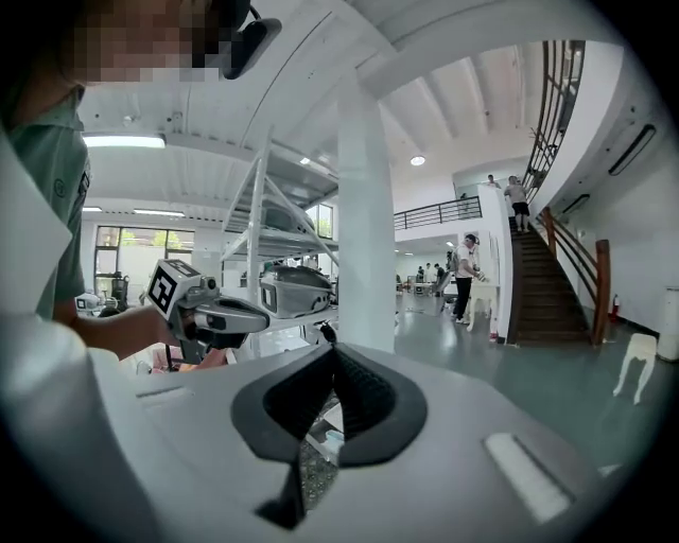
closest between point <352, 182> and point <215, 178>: point <352, 182>
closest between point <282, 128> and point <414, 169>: point <282, 128>
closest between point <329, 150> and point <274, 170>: point <274, 170>
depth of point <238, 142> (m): 1.6
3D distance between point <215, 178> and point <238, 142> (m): 1.2
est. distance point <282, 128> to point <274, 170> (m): 1.2
